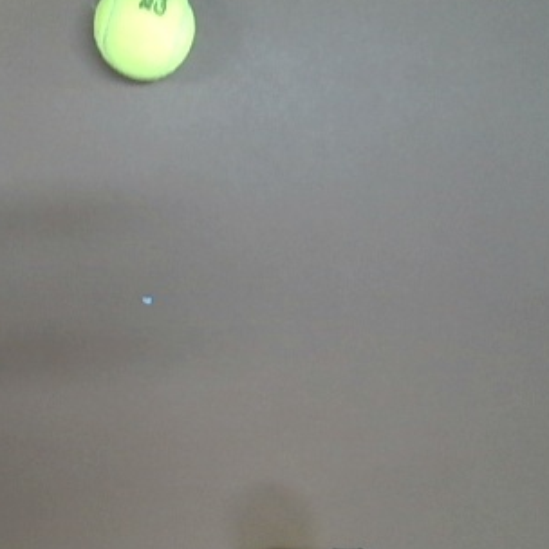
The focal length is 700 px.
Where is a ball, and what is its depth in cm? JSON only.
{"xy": [145, 24], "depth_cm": 45.1}
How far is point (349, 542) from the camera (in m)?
0.608
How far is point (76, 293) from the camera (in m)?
0.548
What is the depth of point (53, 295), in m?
0.548
